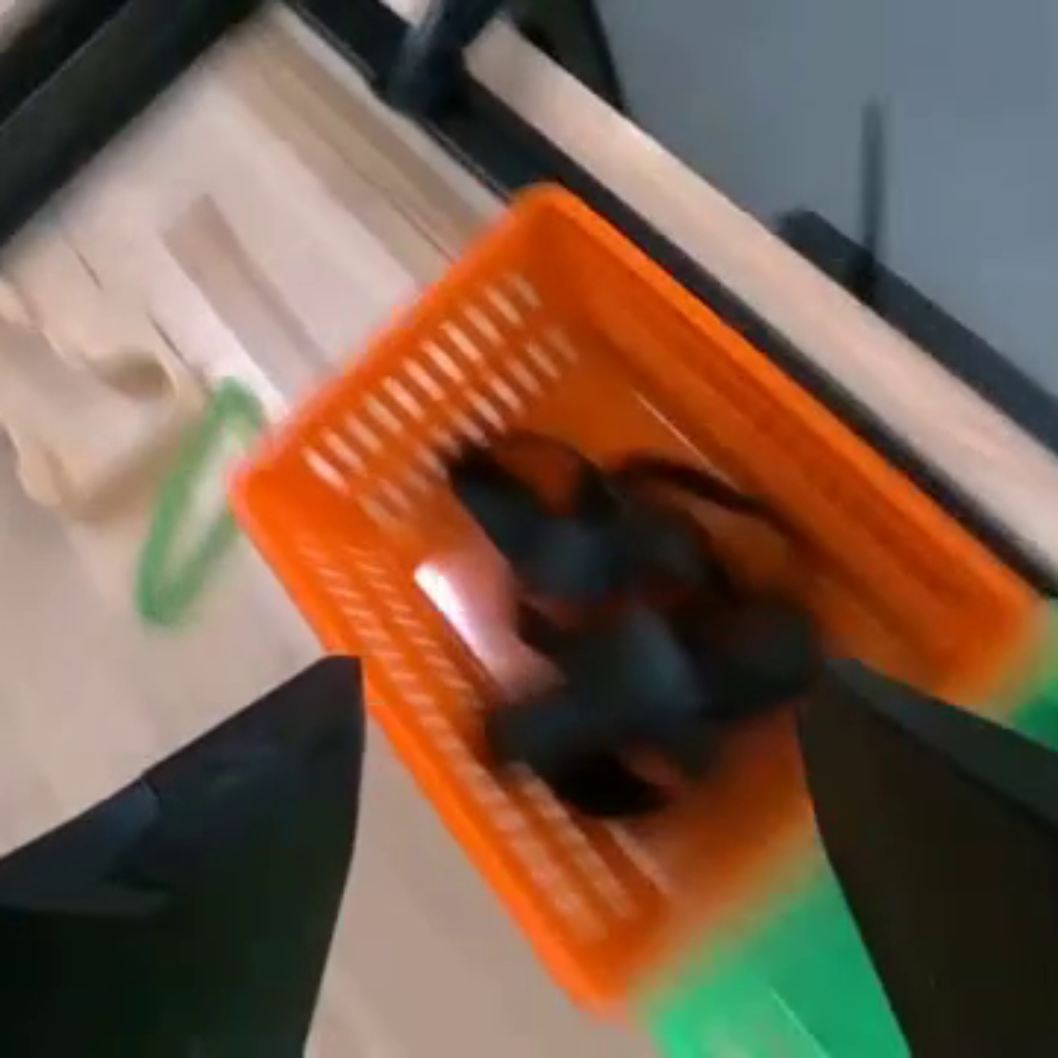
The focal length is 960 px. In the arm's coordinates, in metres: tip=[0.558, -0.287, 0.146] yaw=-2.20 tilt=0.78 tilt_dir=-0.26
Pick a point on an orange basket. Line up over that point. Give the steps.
Orange basket: at (662, 677)
Where the gripper would land: (736, 796)
Offset right in the image ≈ -0.012 m
Offset up in the image ≈ 0.025 m
Image right, in the arm's axes = (cos(yaw), sin(yaw)) = (cos(-2.20), sin(-2.20)) = (-0.589, -0.808)
Image up, in the arm's axes = (-sin(yaw), cos(yaw)) = (0.808, -0.589)
Move = offset right × image right + offset up × image up = -0.012 × (-0.589, -0.808) + 0.025 × (0.808, -0.589) = (0.027, -0.005) m
New position = tip + move = (0.558, -0.287) + (0.027, -0.005) = (0.585, -0.292) m
Length of the move = √(0.027² + (-0.005)²) = 0.027 m
Already lined up (within 0.02 m)? 0.027 ≥ 0.02, so no
